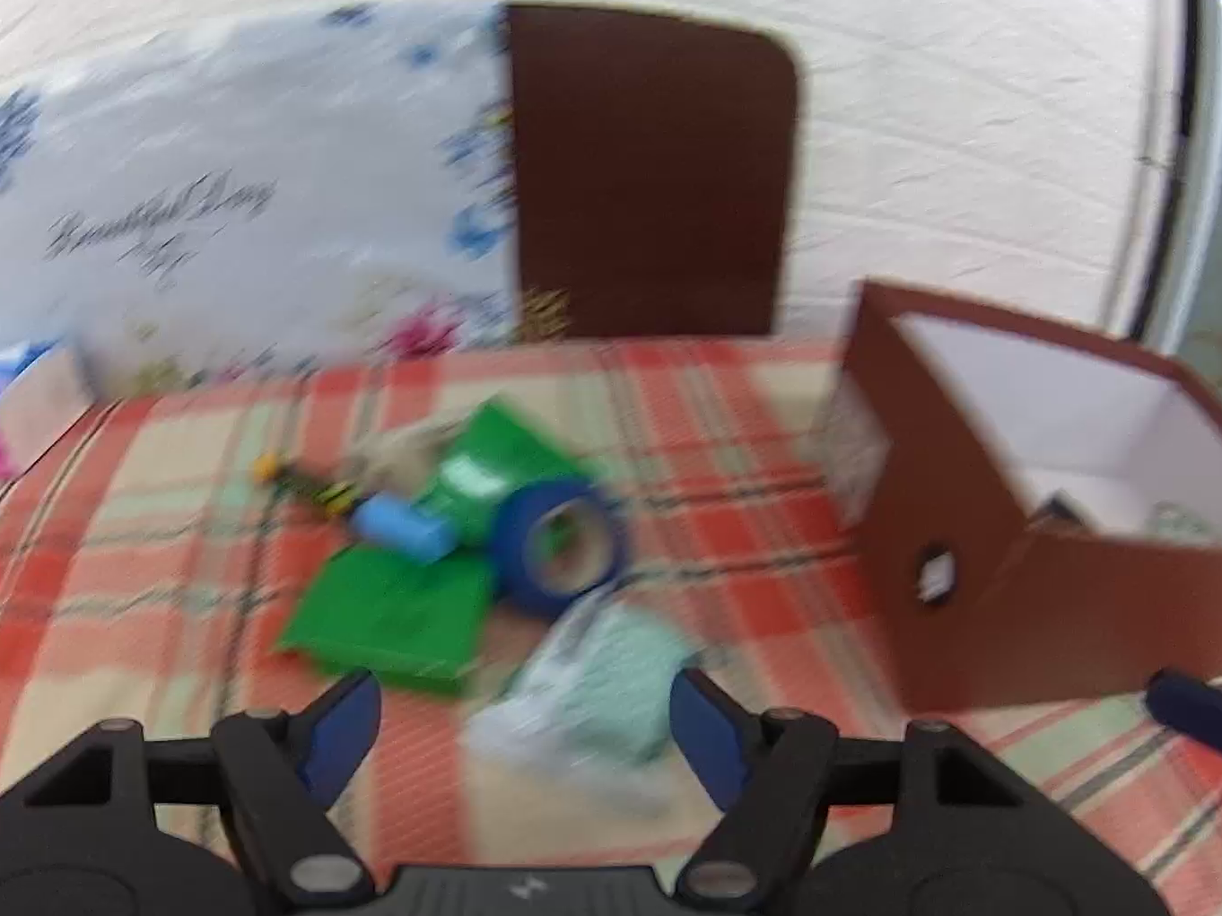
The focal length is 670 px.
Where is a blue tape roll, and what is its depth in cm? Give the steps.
Pixel: (543, 570)
Edges: (498, 578), (608, 507)
Apparent size = √((608 - 498)² + (578 - 507)²) = 131 px
Real size ≈ 5.5 cm
Depth = focal length · real size / apparent size = 670 · 5.5 / 131 = 28.1 cm
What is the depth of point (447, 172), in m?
0.389
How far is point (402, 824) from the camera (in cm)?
20.6
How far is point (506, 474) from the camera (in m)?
0.279
